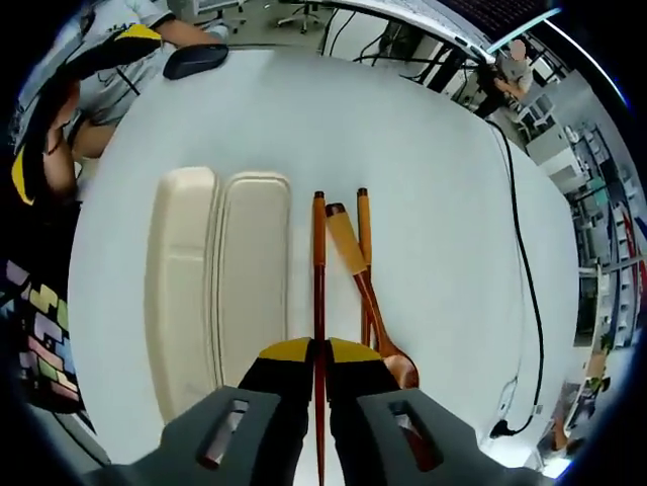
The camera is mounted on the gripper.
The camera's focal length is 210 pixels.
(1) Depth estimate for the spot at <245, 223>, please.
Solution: 15.0 centimetres
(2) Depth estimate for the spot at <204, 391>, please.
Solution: 11.6 centimetres
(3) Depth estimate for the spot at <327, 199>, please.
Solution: 16.5 centimetres
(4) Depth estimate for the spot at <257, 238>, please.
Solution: 15.0 centimetres
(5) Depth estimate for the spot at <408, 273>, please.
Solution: 16.4 centimetres
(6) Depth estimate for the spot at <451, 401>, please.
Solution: 14.5 centimetres
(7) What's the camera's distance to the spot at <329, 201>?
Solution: 16.6 centimetres
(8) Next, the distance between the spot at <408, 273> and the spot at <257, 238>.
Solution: 12.3 centimetres
